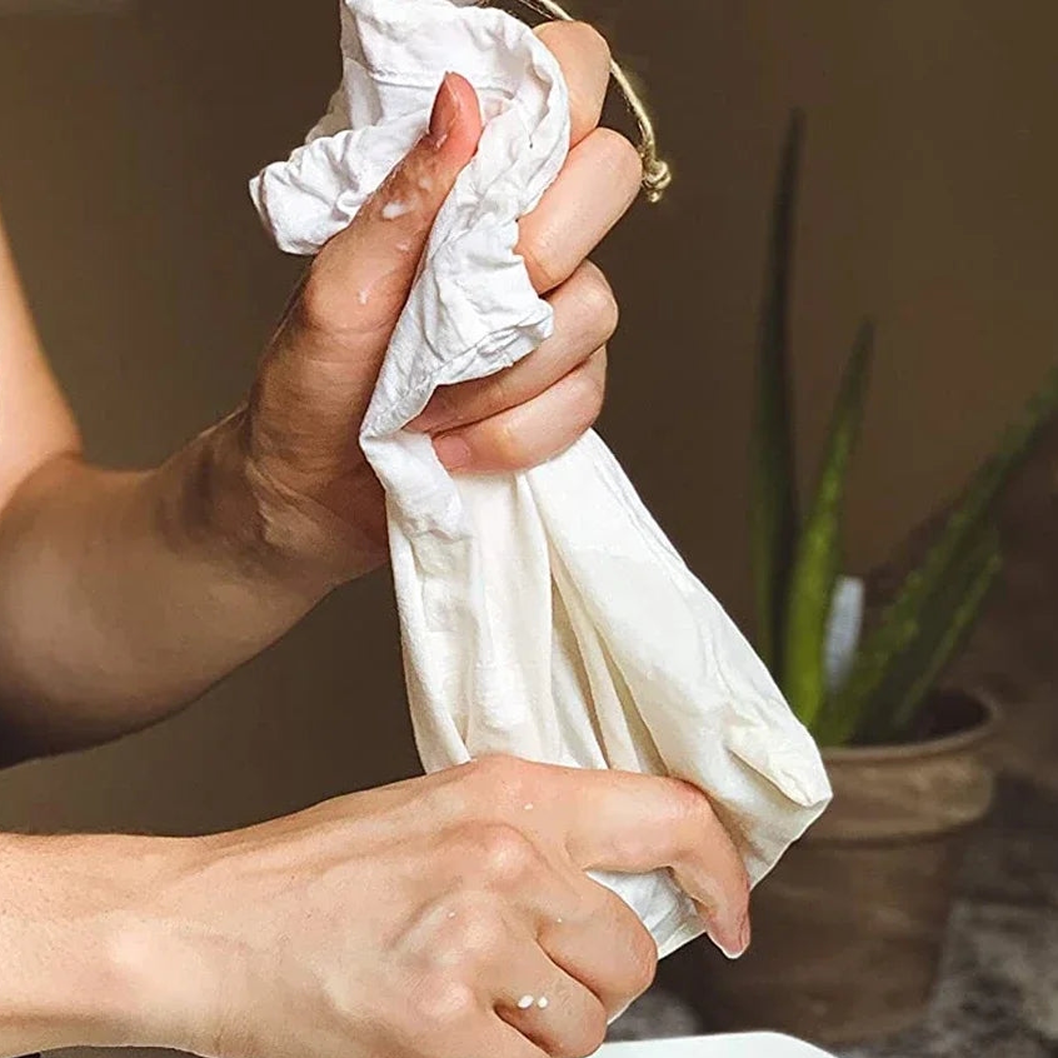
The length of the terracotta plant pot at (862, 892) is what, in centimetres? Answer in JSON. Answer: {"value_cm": 17}
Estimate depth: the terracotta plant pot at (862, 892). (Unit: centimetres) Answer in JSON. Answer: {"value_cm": 138}
